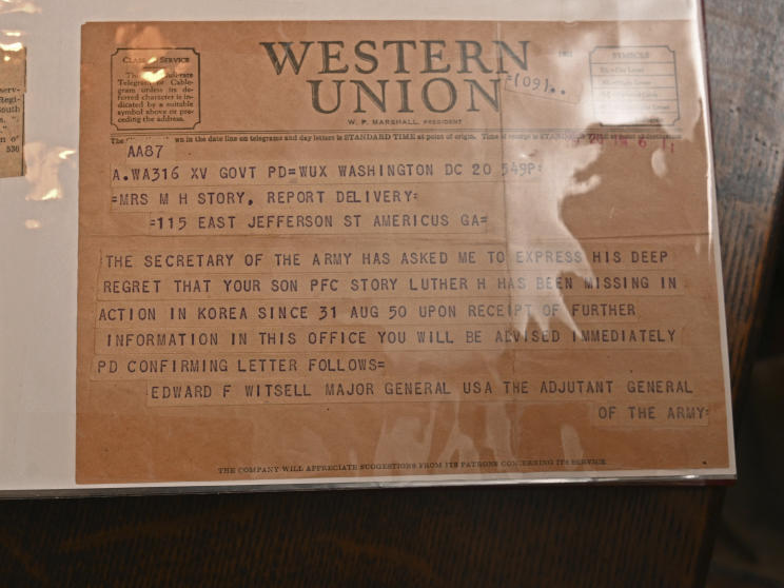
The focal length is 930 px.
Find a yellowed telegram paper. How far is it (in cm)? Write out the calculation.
Position in the image: (397, 253)
Edges: (81, 248), (713, 258)
Apparent span = √((713 − 81)² + (258 − 248)²) = 632 px
Physical span ≈ 20.1 cm
Distance from the camera = focal length × physical span / apparent span = 930 × 20.1 / 632 = 29.6 cm
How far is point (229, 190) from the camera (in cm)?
29.5
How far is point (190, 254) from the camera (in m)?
0.294
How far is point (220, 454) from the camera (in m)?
0.290
